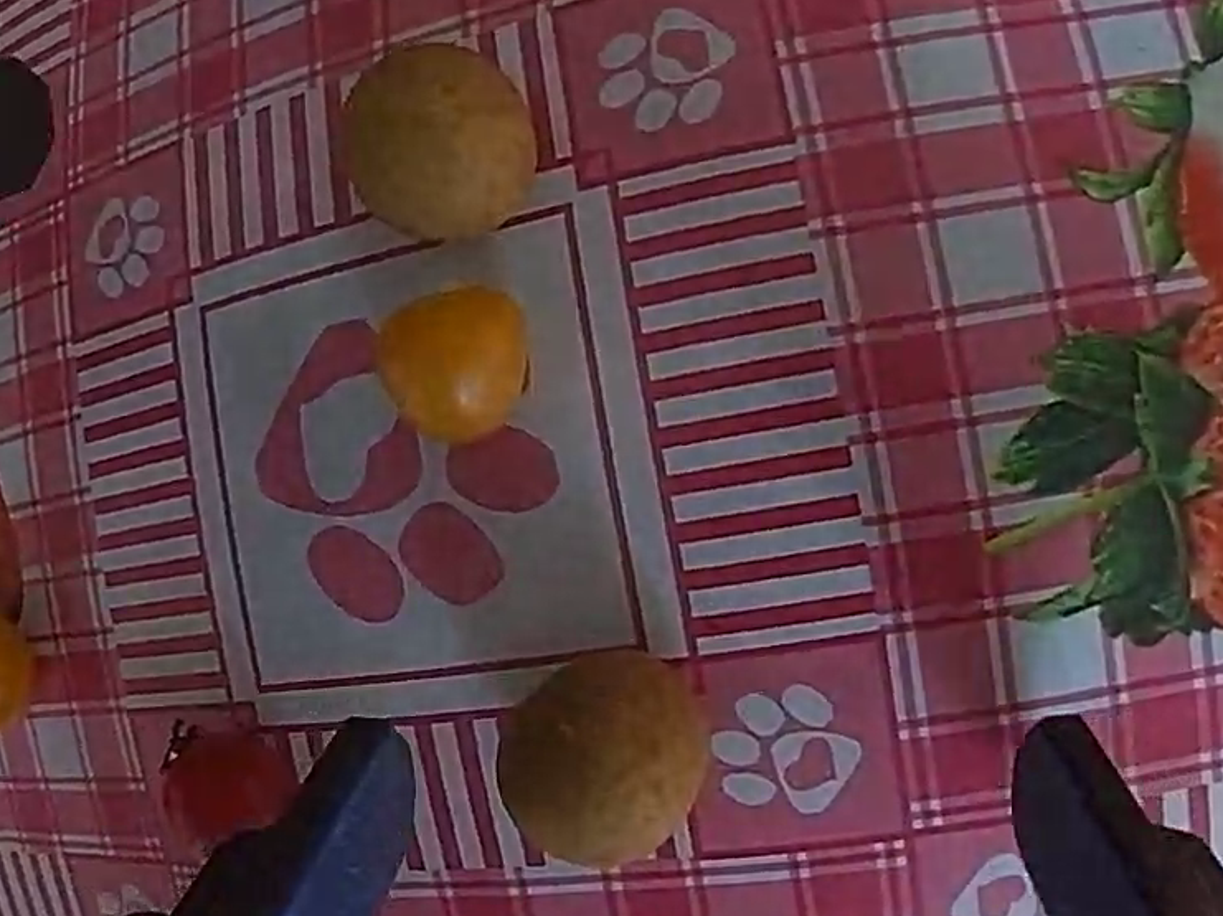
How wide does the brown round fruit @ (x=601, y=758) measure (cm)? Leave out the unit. 2.7
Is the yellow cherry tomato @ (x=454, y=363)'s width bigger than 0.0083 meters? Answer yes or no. Yes.
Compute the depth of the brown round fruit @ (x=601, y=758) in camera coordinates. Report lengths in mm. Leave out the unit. 116
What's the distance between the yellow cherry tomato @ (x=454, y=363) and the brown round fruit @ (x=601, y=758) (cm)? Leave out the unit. 5.2
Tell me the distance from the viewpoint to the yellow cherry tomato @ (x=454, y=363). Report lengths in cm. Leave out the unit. 12.5
